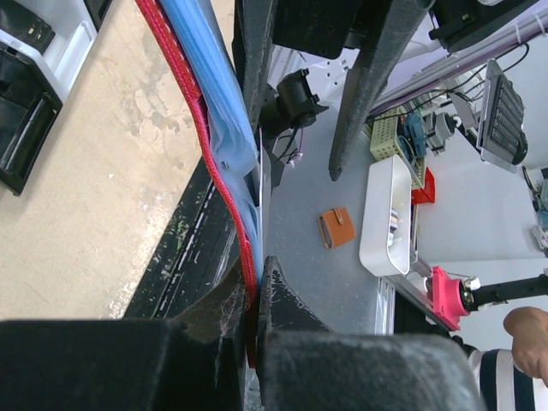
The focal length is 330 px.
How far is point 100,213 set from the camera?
0.408 m

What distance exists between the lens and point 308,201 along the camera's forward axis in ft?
2.340

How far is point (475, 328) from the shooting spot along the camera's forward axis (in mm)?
2114

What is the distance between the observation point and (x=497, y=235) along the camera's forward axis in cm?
258.5

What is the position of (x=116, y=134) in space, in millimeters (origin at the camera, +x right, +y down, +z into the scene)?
(-219, -100, 450)

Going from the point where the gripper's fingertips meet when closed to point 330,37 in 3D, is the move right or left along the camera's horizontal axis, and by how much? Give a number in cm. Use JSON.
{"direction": "right", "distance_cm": 3.7}

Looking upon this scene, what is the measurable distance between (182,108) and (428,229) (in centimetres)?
299.1

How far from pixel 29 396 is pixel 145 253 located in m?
0.439

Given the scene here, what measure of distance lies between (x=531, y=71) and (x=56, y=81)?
279.3cm

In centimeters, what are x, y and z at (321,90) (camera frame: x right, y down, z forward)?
(7.0, -19.2, 54.1)

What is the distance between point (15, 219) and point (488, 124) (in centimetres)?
77.9

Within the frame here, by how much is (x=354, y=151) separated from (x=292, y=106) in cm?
40.1

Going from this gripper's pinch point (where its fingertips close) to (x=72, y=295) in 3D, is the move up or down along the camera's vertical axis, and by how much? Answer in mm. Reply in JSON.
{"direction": "down", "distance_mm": 72}

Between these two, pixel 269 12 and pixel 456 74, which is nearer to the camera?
pixel 269 12

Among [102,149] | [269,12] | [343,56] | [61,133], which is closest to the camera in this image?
[269,12]

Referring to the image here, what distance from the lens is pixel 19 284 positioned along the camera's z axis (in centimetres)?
33.4

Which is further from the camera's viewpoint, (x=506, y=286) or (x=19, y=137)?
(x=506, y=286)

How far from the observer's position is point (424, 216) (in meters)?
3.196

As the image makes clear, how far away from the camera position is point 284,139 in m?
0.701

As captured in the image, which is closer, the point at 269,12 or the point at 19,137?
the point at 269,12

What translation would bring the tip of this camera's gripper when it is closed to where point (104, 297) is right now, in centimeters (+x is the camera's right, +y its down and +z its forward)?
(-19.6, 8.0, 24.0)

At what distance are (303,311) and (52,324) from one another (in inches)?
2.46

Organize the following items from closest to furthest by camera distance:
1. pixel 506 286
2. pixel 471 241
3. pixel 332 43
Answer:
1. pixel 332 43
2. pixel 506 286
3. pixel 471 241

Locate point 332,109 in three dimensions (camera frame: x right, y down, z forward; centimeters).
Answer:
(14.7, -26.8, 90.0)

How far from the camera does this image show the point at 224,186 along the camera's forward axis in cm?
9.2

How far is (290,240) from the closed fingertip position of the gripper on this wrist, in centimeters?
49.4

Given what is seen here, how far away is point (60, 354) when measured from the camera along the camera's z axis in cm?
3.1
